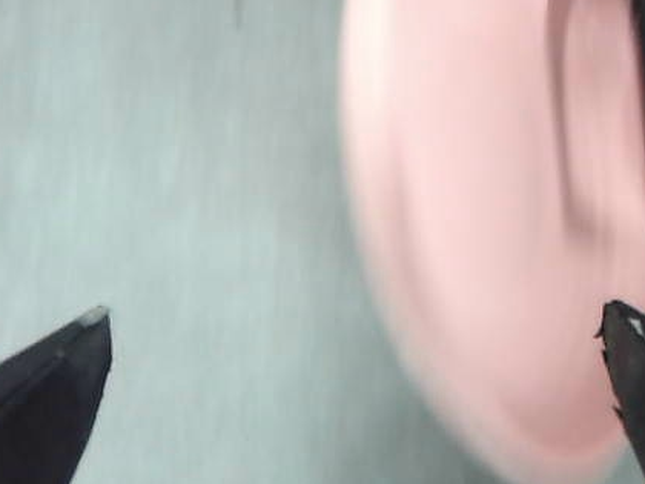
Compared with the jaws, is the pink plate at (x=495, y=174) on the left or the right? Right
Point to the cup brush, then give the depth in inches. No cup brush in this image
